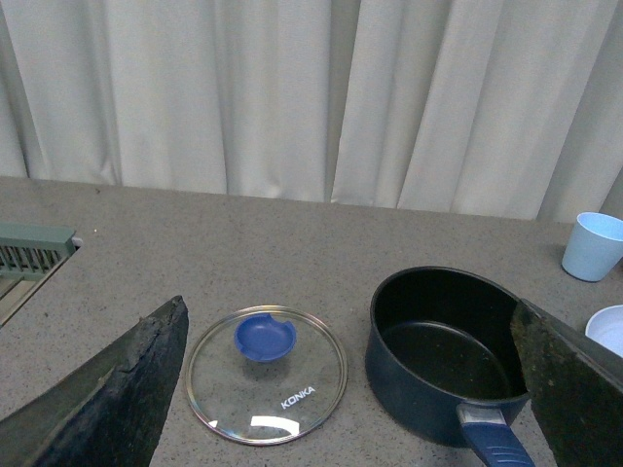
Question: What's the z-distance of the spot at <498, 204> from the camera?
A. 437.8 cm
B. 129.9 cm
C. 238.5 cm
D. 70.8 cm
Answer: D. 70.8 cm

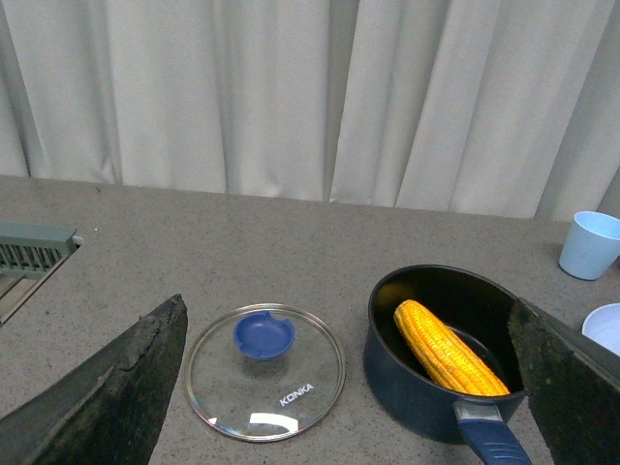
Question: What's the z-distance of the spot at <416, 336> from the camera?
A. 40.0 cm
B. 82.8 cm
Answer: A. 40.0 cm

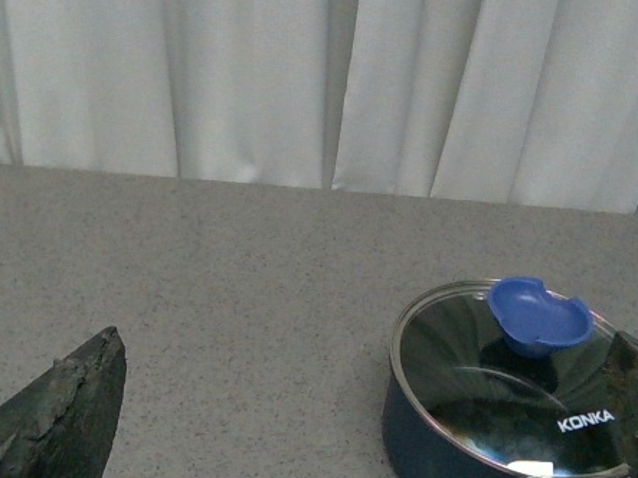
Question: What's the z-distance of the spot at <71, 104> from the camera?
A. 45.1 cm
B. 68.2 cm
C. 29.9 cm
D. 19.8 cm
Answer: B. 68.2 cm

